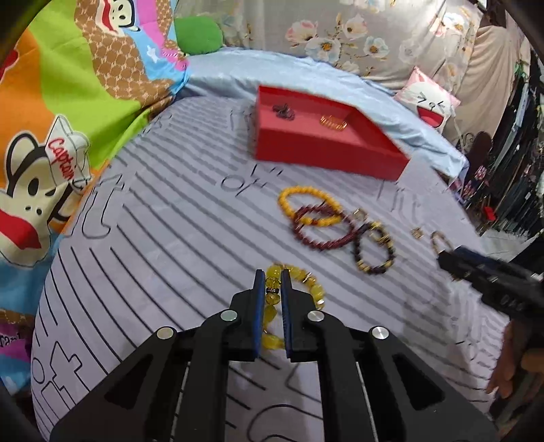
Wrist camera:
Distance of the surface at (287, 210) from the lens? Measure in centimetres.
21.5 cm
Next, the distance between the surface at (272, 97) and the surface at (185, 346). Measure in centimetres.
46.7 cm
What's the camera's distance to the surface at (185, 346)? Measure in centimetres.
6.0 cm
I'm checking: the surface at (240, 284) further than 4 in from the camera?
yes
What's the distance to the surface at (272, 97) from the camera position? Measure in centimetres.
40.2 cm
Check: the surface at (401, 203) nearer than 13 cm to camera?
no
